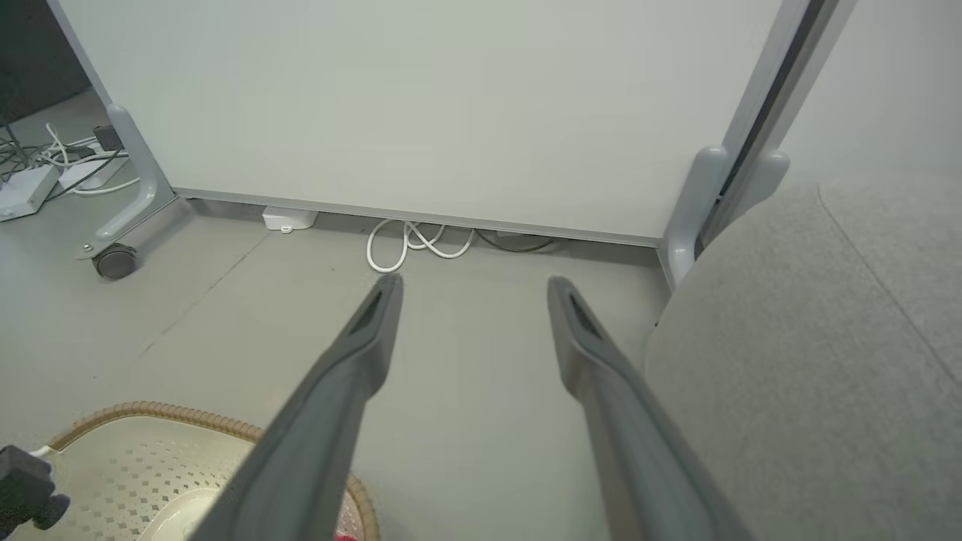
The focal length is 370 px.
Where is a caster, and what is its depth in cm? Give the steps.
Location: (115, 261)
Edges: (99, 273), (134, 250)
Apparent size = sqrt((134 - 99)^2 + (273 - 250)^2) = 42 px
True size ≈ 6.7 cm
Distance = focal length * true size / apparent size = 370 * 6.7 / 42 = 59.0 cm
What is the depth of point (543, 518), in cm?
38.5
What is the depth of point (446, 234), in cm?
72.6
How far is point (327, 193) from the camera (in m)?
0.656
